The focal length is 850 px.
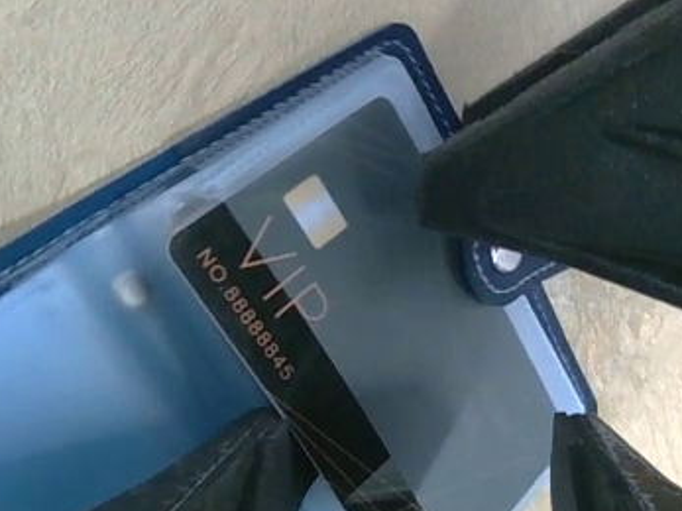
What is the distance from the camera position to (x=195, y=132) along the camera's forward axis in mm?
155

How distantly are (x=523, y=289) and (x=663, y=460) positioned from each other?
0.08 m

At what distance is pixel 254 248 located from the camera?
14.8cm

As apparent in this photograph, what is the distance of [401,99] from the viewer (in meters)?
0.17

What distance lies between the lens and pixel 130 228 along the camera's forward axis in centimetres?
14.7

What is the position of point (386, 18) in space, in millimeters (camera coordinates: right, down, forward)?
(10, -49, 179)

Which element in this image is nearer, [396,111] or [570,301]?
[396,111]

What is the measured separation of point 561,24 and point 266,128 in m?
0.09

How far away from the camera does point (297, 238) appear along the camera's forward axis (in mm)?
153

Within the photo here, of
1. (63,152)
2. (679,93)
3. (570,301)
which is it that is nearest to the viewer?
(679,93)

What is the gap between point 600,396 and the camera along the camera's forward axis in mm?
206

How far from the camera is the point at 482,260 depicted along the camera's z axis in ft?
0.57

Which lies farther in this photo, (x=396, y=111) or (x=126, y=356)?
(x=396, y=111)

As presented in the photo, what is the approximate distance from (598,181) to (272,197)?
0.06 m

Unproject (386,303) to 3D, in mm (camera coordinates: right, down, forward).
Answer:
(9, 9, 163)

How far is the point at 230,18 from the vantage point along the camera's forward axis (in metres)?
0.16

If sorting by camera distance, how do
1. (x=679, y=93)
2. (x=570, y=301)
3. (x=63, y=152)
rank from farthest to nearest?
(x=570, y=301)
(x=63, y=152)
(x=679, y=93)

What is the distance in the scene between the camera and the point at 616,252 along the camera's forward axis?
134 millimetres

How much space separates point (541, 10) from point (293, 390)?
0.378ft

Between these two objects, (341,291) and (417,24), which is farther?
(417,24)

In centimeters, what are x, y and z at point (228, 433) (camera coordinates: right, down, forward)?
(-1.6, 2.6, 12.7)

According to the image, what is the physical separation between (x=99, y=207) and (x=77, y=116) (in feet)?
0.05

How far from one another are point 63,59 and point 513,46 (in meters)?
0.10
